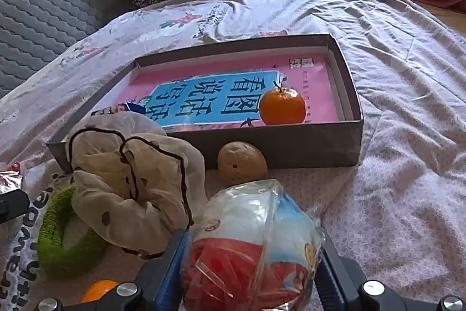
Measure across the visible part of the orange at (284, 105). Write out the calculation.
True span ≈ 3.8 cm
Edges: (259, 105), (306, 105)
Apparent span = 306 - 259 = 47 px
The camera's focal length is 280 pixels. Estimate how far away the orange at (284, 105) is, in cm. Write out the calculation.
Distance = focal length × true span / apparent span = 280 × 3.8 / 47 = 22.6 cm
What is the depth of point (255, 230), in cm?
8.8
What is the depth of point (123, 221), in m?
0.146
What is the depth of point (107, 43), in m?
0.626
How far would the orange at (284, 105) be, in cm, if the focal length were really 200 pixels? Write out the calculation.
Distance = focal length × true span / apparent span = 200 × 3.8 / 47 = 16.2 cm
